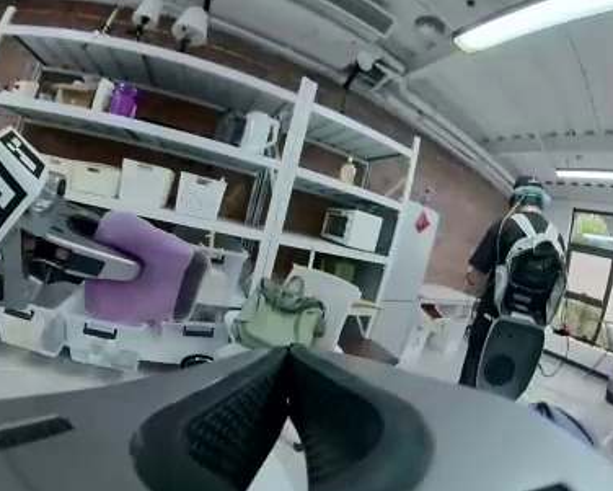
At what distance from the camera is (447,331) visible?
8.879ft

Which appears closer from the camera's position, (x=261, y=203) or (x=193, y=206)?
(x=193, y=206)

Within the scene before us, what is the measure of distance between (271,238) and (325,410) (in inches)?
53.85

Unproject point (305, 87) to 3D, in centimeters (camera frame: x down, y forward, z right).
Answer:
(-95.6, 132.2, 0.4)

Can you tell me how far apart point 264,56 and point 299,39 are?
33.6 cm

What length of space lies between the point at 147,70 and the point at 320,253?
1861 millimetres

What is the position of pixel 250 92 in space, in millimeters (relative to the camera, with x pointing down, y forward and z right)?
(-947, 1333, -342)

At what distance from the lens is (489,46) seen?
3.463 feet

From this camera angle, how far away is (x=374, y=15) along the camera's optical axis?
126.7 cm

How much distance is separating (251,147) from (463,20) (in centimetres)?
183.7

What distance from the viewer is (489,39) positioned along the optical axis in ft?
3.293

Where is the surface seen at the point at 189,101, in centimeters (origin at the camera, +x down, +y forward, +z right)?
(-108.2, 157.0, -87.9)

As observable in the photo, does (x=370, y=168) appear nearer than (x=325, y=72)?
No

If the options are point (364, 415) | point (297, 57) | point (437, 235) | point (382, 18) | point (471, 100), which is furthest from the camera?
point (437, 235)

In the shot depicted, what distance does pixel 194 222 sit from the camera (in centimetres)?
122.7

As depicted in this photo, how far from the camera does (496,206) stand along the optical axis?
143.85 inches

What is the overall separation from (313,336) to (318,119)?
4.498 ft

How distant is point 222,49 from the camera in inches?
63.21

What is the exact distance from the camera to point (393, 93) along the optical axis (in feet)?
6.749

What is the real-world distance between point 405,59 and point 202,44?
6.020 feet

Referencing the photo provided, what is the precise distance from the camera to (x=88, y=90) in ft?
2.954

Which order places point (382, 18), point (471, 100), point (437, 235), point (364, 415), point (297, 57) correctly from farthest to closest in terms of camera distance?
1. point (437, 235)
2. point (471, 100)
3. point (297, 57)
4. point (382, 18)
5. point (364, 415)

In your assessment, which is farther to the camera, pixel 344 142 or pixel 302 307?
pixel 344 142
